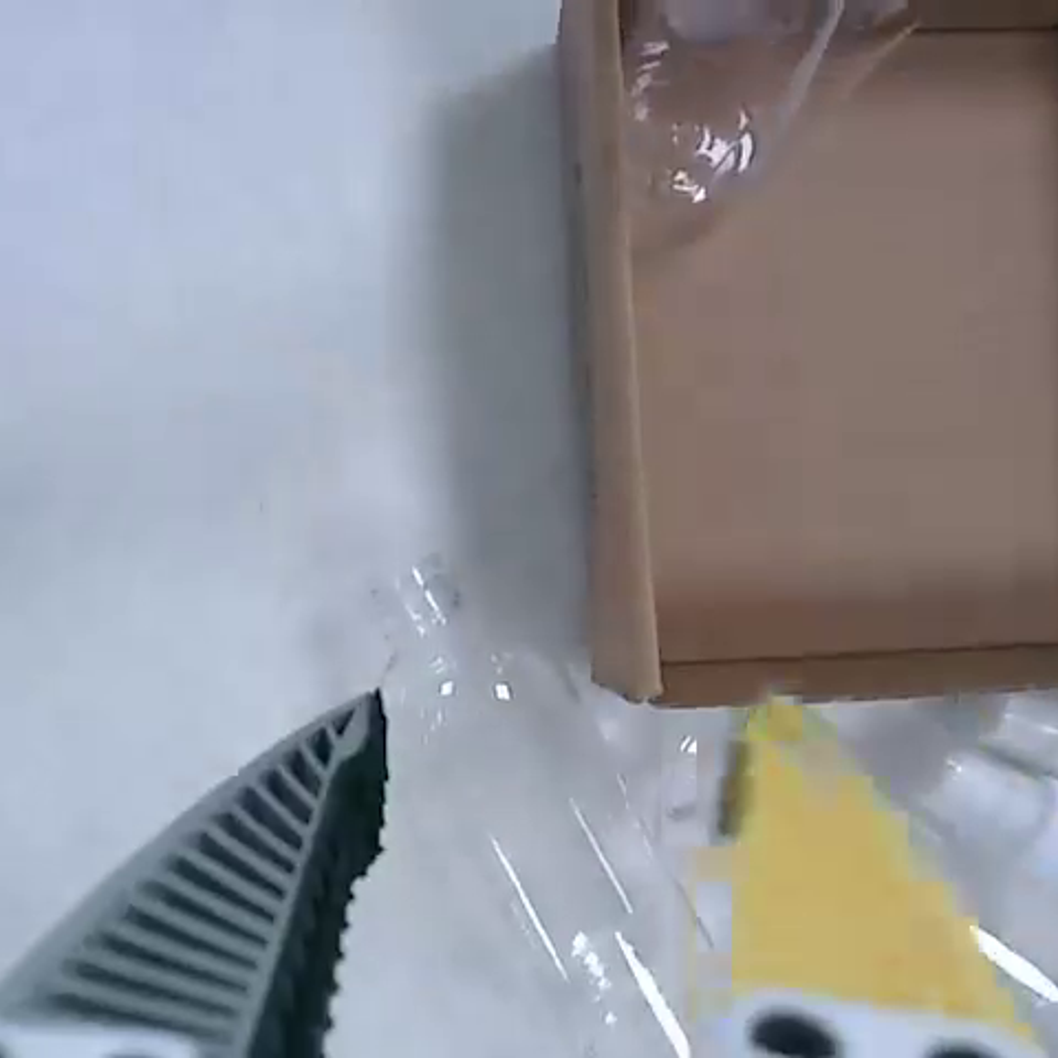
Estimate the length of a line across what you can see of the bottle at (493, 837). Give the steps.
Actual size: about 5.1 cm
Opposite edges: (416, 877), (615, 776)
Size in pixels = sqrt((615 - 416)^2 + (877 - 776)^2) = 223 px
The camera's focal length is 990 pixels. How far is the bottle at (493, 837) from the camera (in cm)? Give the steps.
Distance from the camera = focal length * actual size / size in pixels = 990 * 5.1 / 223 = 22.6 cm
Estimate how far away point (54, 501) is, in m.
0.226
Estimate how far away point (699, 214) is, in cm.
22.8
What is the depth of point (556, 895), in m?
0.229
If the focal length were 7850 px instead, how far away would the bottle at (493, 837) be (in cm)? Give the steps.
Distance from the camera = focal length * actual size / size in pixels = 7850 * 5.1 / 223 = 179.5 cm
